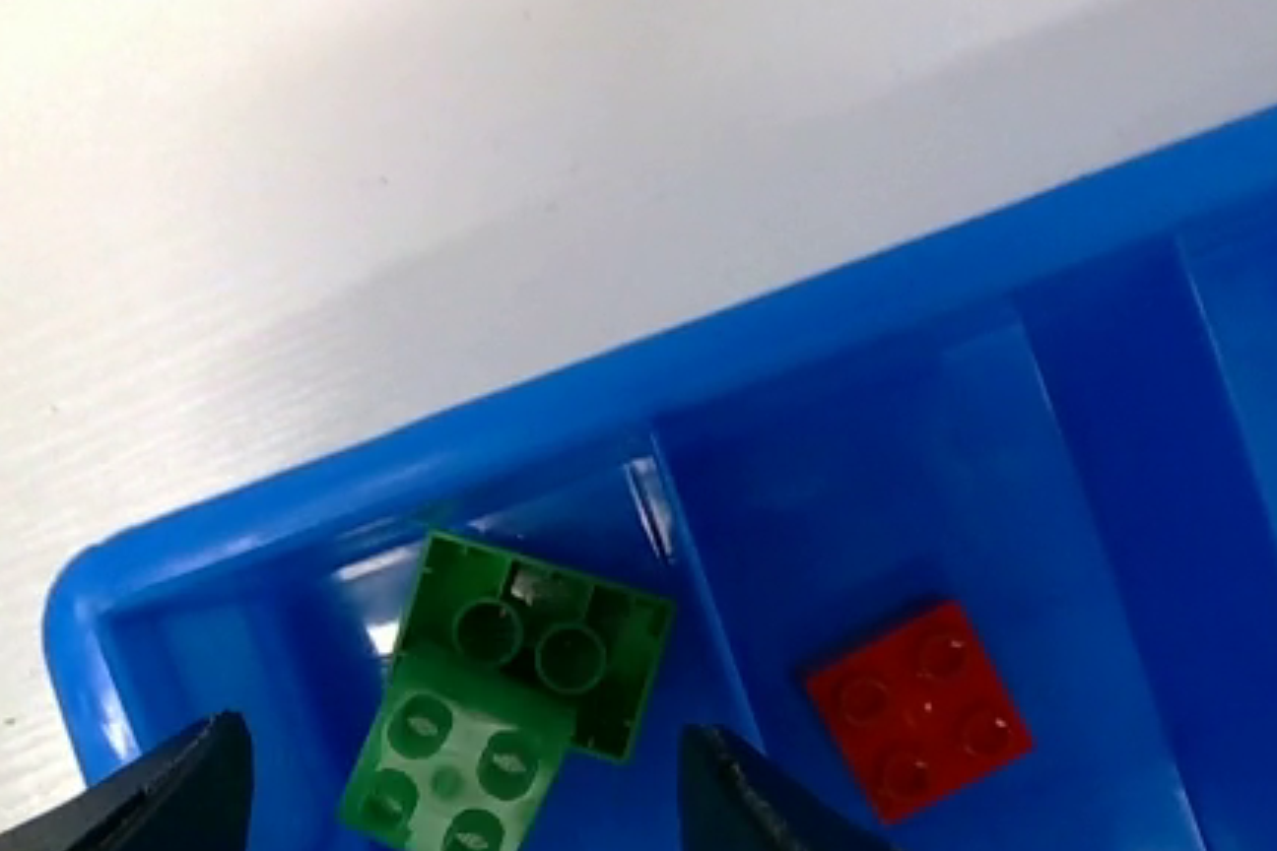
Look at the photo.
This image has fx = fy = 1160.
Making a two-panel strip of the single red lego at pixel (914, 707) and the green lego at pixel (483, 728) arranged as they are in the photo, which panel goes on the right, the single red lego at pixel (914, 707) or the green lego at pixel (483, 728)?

the single red lego

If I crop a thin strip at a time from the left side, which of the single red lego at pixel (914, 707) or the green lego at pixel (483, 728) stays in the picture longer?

the single red lego

